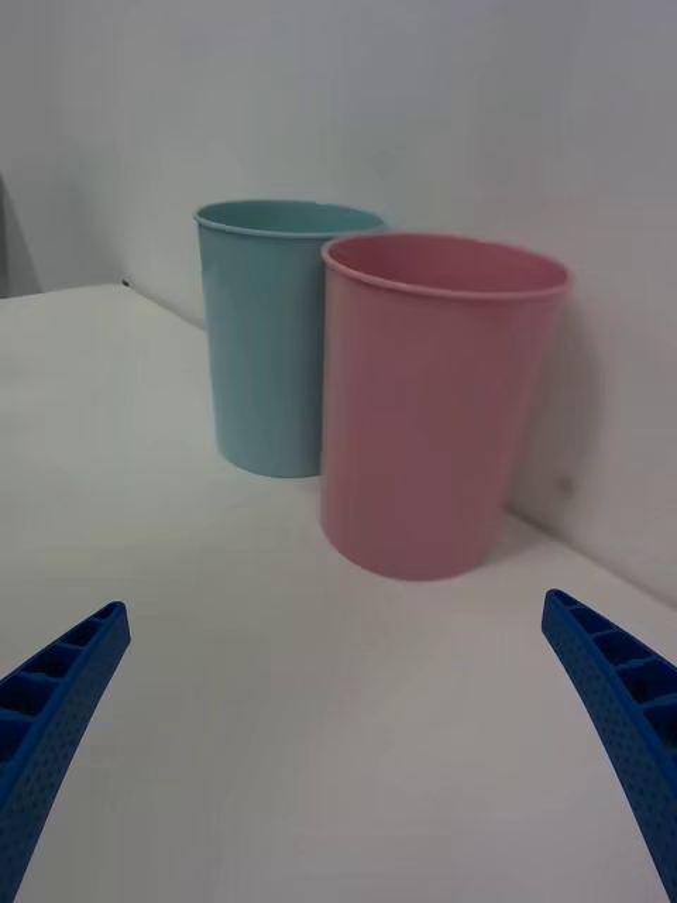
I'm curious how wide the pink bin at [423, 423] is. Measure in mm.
~139 mm

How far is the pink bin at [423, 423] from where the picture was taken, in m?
~0.350 m

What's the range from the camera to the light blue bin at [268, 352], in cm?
~45.4 cm

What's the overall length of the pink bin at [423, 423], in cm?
~26.5 cm

